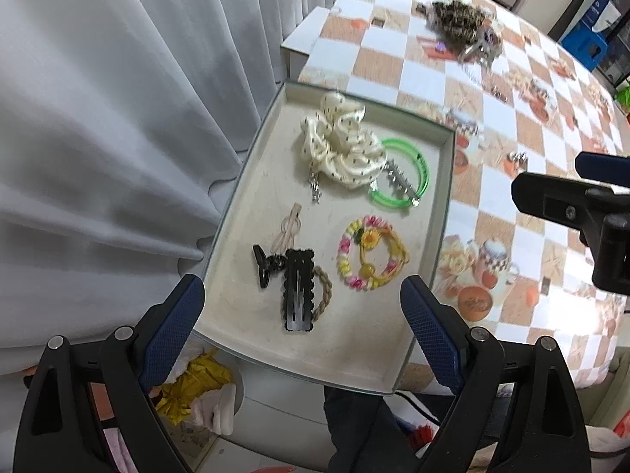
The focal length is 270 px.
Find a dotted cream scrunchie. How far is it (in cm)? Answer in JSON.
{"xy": [338, 148], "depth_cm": 27.2}
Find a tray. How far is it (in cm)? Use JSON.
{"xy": [358, 345], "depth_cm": 24.5}
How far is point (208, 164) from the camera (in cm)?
73.3
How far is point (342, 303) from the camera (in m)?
0.256
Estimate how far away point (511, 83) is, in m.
0.321
